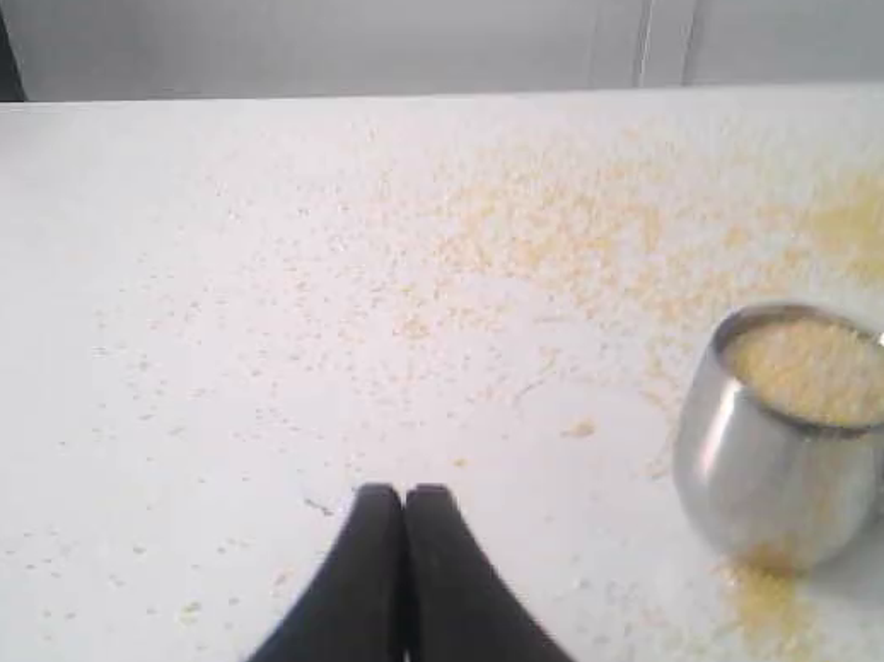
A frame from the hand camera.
> tool tip to the cup near x=789, y=444, distance please
Give it in meters.
0.20
